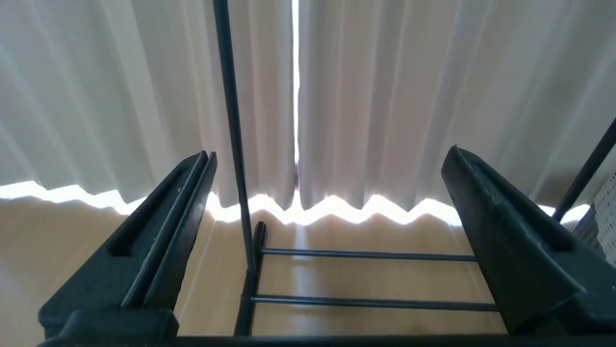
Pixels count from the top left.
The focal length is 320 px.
please estimate depth for point <249, 38>
Give it in meters. Answer in JSON.
Answer:
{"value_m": 0.794}
Measure how far point <501, 79> and point <76, 49> are from each other. Give it in meters. Answer in JSON.
Answer:
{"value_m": 1.120}
Please determine how far apart point <19, 190> and point <249, 38> are. Give it in meters. Answer in JSON.
Answer:
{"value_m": 1.077}
What is the distance between the camera and point <173, 28> in meters? Answer in JSON.
Answer:
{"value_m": 0.775}
Quick one: depth of point <19, 190> in meters? Answer in JSON.
Answer:
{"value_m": 1.156}
Say the depth of point <192, 271>. Give it in meters. Answer in JSON.
Answer:
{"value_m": 0.892}
i need the depth for point <76, 49>
Give it in meters. Answer in JSON.
Answer:
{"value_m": 0.815}
